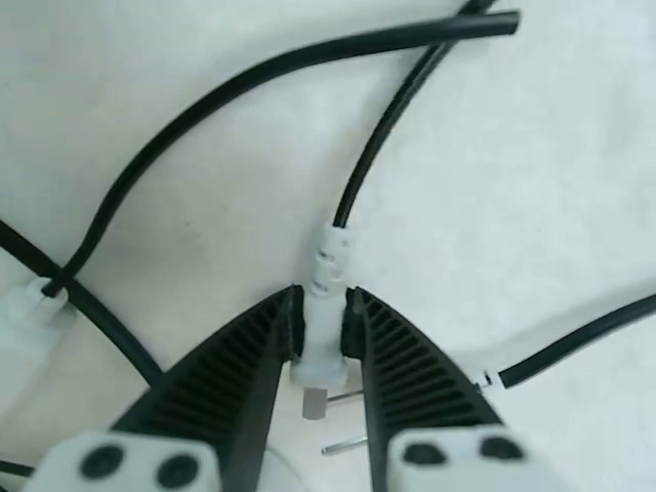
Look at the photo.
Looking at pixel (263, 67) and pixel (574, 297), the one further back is pixel (574, 297).
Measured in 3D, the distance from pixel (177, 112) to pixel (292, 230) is 1.6 inches.
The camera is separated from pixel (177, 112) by 4.4 inches.
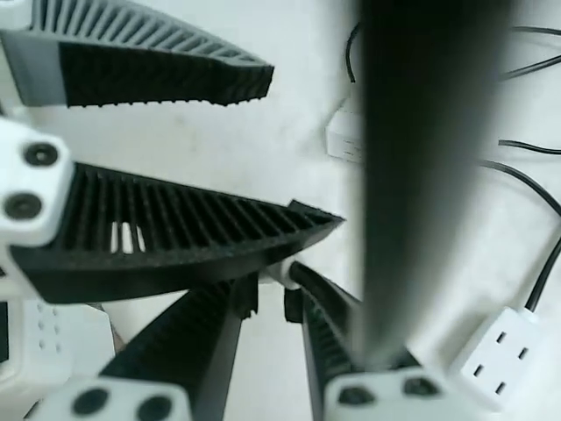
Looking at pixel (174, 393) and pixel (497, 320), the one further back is pixel (497, 320).
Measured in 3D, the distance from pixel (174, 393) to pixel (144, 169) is 10.6 inches.
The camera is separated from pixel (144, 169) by 12.4 inches.
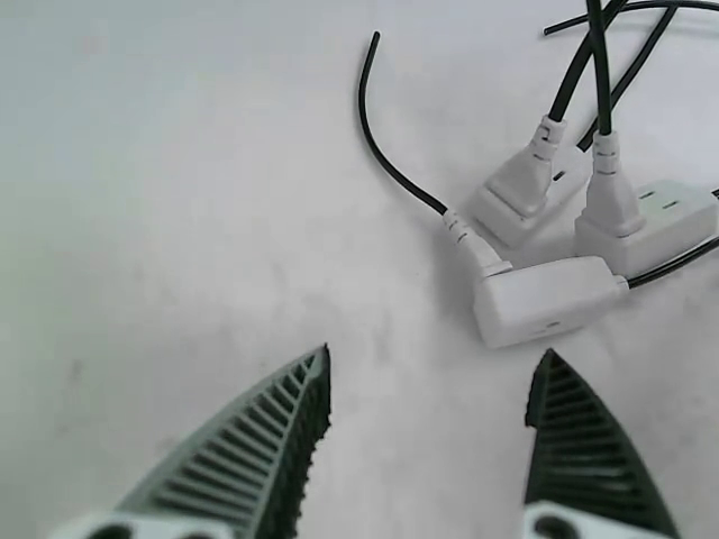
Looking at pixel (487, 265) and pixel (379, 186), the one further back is pixel (379, 186).
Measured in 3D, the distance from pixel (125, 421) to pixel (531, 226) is 7.9 inches.
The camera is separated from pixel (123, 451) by 8.6 inches.
